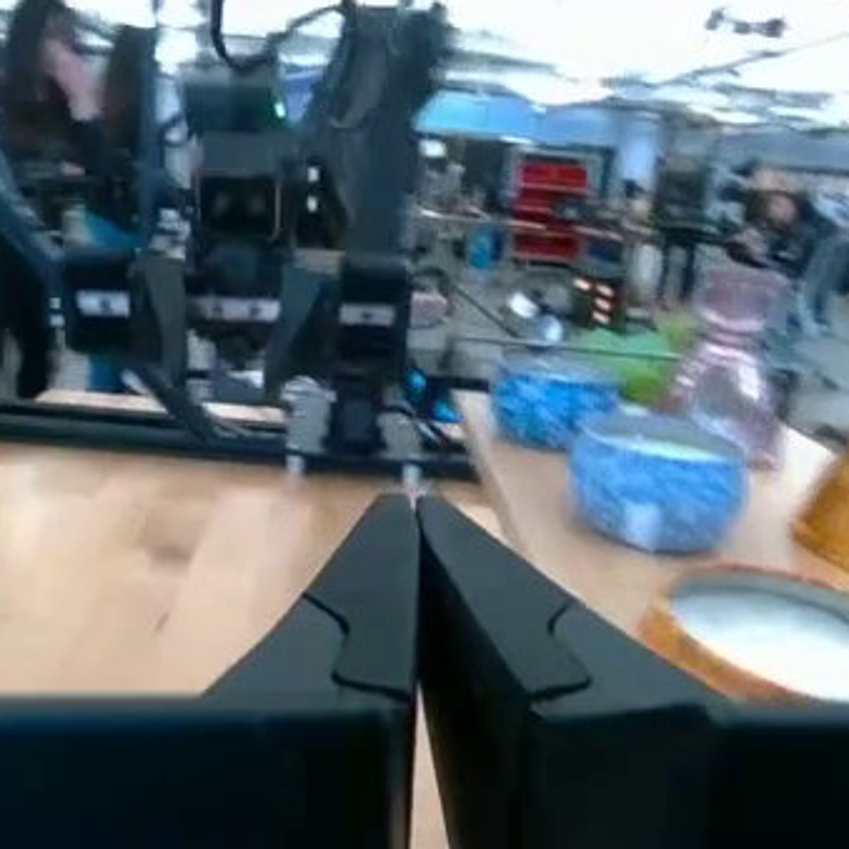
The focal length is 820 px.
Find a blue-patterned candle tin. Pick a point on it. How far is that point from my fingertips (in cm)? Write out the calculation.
Where the fingertips would meet: pixel (422, 535), depth ≈ 10.9 cm
Blue-patterned candle tin: pixel (654, 472), depth ≈ 27.8 cm
Ahead = object depth − fingertip depth = 27.8 − 10.9 = 16.9 cm
Right of the fingertips ≈ 9.6 cm
Down from the fingertips ≈ 0.7 cm
Total distance = √(ahead² + right² + down²) = √(16.9² + 9.6² + 0.7²) = 19.4 cm
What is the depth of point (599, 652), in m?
0.066
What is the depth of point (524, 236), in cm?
454.4
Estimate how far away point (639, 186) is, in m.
4.460
